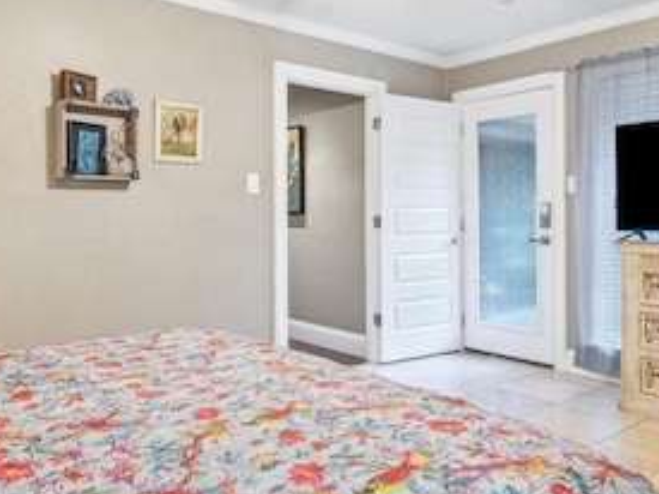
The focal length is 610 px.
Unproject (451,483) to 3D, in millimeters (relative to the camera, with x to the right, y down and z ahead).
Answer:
(212, 401, 1050)

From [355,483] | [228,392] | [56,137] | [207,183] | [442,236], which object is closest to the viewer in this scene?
[355,483]

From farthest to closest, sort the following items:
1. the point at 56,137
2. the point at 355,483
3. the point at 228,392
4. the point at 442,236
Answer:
the point at 442,236, the point at 56,137, the point at 228,392, the point at 355,483

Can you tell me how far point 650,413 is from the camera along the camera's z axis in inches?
133

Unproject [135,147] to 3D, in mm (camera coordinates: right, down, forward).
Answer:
(-1068, -558, 3399)

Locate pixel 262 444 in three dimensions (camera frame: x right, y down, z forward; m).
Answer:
(-0.13, 0.40, 1.25)

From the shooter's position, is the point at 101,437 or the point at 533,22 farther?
the point at 533,22

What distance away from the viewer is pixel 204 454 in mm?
1208

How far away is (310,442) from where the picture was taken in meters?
1.26

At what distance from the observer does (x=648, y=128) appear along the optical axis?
352 centimetres

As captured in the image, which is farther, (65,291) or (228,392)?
(65,291)

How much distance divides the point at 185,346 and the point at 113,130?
1.65m

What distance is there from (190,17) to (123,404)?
9.04 ft

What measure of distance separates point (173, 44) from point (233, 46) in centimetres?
40

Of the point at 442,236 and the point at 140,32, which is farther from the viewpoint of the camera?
the point at 442,236

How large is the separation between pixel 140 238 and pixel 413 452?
2650mm

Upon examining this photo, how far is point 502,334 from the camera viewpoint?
471 cm

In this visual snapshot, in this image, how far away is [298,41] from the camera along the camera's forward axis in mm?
4103

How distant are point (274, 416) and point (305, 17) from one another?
10.6 ft

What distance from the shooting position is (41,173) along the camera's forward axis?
3.16 m

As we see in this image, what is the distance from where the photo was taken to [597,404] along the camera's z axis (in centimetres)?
359

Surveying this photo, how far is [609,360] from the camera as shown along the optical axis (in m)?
3.97

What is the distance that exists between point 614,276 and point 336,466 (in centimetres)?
338
